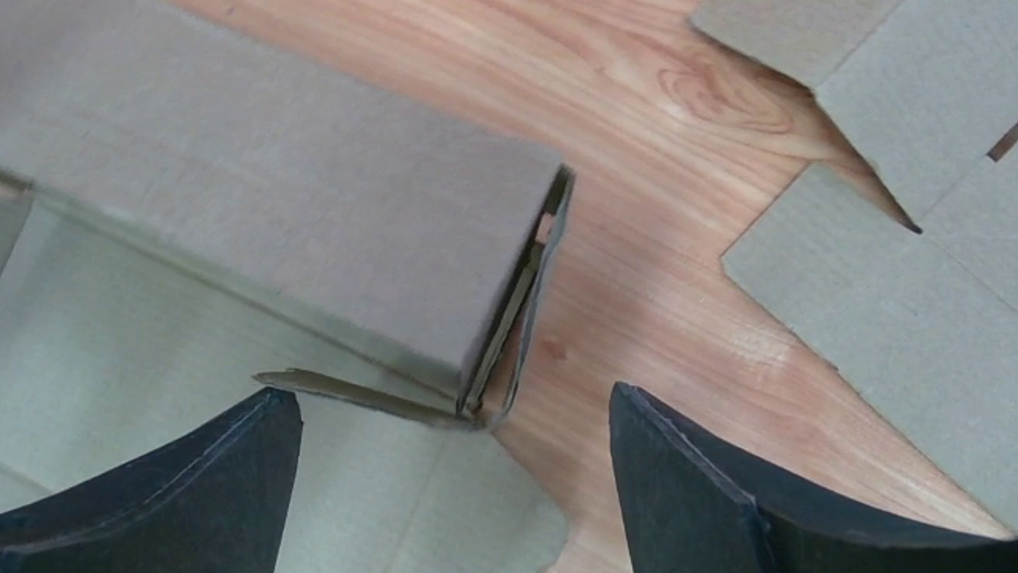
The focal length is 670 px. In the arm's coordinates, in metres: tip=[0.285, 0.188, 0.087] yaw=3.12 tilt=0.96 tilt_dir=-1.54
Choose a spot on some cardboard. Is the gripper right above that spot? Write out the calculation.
Cardboard: at (352, 206)
Where the gripper would land: (454, 396)
Error right in the image ≈ -0.011 m
Error up in the image ≈ 0.039 m
Image right, in the arm's axes = (cos(yaw), sin(yaw)) = (cos(3.12), sin(3.12)) = (-1.000, 0.022)
Image up, in the arm's axes = (-sin(yaw), cos(yaw)) = (-0.022, -1.000)
Move = error right × image right + error up × image up = -0.011 × (-1.000, 0.022) + 0.039 × (-0.022, -1.000) = (0.010, -0.039) m
Target = tip + move = (0.285, 0.188) + (0.010, -0.039) = (0.295, 0.149) m
Distance to move = √(0.010² + (-0.039)²) = 0.040 m
Lined up (within 0.02 m)? 0.040 ≥ 0.02, so no
